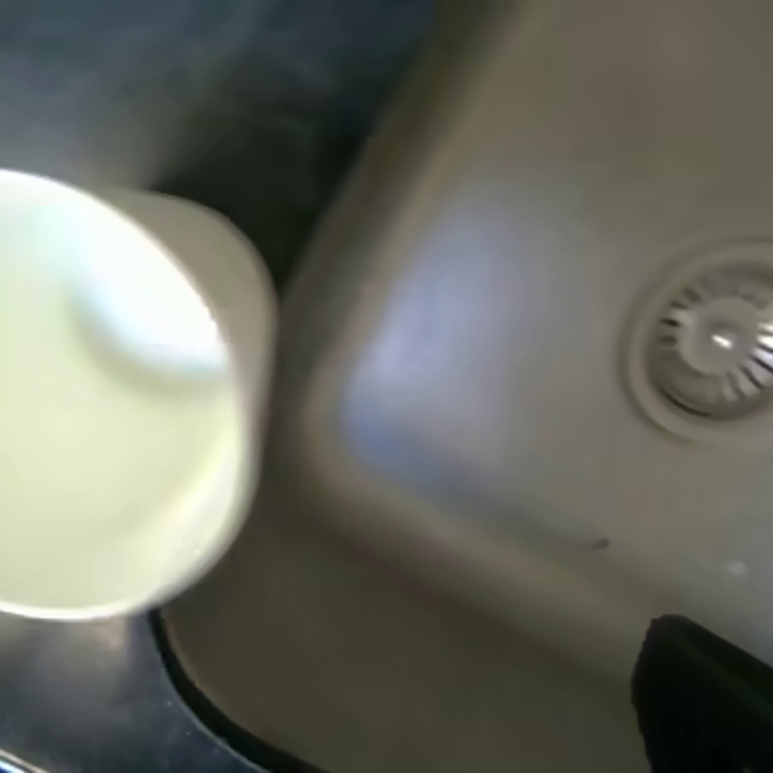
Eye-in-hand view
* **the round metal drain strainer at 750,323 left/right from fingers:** right by 0.114 m
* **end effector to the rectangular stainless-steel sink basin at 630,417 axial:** 0.091 m
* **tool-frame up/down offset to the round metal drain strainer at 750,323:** up by 0.005 m
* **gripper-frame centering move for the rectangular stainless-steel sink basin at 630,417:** right by 0.088 m, down by 0.021 m
